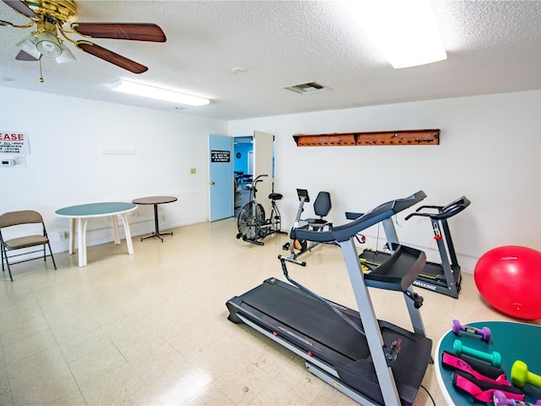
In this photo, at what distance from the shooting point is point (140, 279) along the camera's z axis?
343cm

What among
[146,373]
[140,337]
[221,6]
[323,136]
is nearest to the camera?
[221,6]

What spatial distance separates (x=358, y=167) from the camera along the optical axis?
4407 millimetres

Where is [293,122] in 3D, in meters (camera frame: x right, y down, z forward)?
(0.48, -1.62, 5.23)

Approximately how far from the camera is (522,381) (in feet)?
3.20

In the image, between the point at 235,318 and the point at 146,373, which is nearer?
the point at 146,373

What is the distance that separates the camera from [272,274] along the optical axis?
11.8ft

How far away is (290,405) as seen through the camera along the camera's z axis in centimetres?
172

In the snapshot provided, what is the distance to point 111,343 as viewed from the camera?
90.4 inches

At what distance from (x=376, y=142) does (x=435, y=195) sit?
1.18 metres

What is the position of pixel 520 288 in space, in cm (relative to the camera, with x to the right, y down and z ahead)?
(238, 81, 239)

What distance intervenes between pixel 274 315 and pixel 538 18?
276cm

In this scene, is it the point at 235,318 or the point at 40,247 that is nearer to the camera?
the point at 235,318

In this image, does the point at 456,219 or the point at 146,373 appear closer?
the point at 146,373

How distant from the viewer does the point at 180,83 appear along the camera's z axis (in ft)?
10.5

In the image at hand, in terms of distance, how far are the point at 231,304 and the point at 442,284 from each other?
2.49 meters

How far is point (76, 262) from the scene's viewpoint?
12.9ft

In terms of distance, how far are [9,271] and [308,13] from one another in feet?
14.6

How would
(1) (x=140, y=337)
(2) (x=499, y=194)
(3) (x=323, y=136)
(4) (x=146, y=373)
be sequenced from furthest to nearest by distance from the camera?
(3) (x=323, y=136)
(2) (x=499, y=194)
(1) (x=140, y=337)
(4) (x=146, y=373)

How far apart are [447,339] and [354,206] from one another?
10.9 ft

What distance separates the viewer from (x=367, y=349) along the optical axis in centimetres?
191

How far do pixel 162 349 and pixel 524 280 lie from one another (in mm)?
3371

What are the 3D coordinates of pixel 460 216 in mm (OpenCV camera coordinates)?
(2663, 194, 3550)
